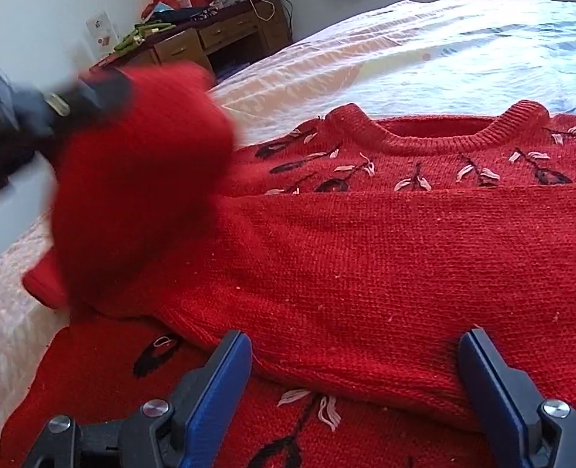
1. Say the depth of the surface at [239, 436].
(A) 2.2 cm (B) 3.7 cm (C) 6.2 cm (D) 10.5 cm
D
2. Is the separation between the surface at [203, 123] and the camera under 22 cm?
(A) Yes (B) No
A
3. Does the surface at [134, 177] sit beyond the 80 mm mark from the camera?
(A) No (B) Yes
B
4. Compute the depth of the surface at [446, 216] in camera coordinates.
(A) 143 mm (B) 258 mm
A
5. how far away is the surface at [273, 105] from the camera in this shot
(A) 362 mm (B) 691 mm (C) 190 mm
A
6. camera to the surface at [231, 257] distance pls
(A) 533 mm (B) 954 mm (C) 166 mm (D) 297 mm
C
